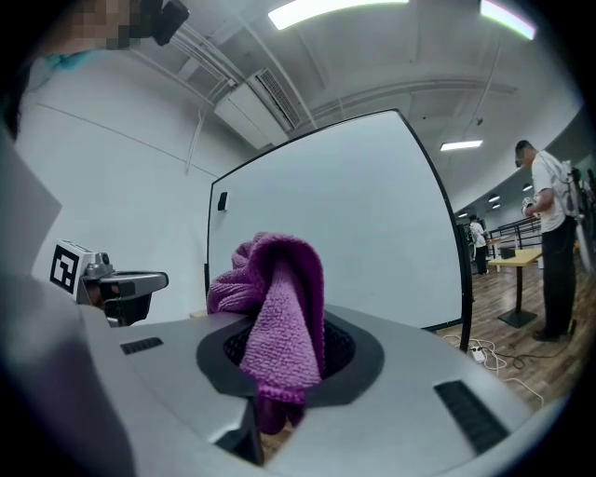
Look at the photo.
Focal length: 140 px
I'm trying to tell which is farther from the camera, the spot at pixel (280, 140) or the spot at pixel (403, 159). Answer in a sentence.
Of the spot at pixel (280, 140) and the spot at pixel (403, 159), the one sitting further away is the spot at pixel (280, 140).
How far does the camera sit from the spot at pixel (180, 189)? Answer in a sentence.
Looking through the camera, the spot at pixel (180, 189) is about 104.1 centimeters away.
Is the spot at pixel (294, 141) at less than 100 centimeters from the camera? Return a boolean.
true
How far does the camera sit from the spot at pixel (249, 234)? Answer in a sentence.
Along the camera's viewing axis, the spot at pixel (249, 234) is 67.0 centimeters out.
Calculate the distance from the spot at pixel (277, 184) to the spot at pixel (403, 159). Answer in a sentence.
From the spot at pixel (277, 184) to the spot at pixel (403, 159) it is 54.3 centimeters.
which of the spot at pixel (330, 209) and the spot at pixel (277, 184) does the camera see from farther away
Answer in a sentence.
In terms of distance to the camera, between the spot at pixel (330, 209) and the spot at pixel (277, 184) the larger belongs to the spot at pixel (277, 184).
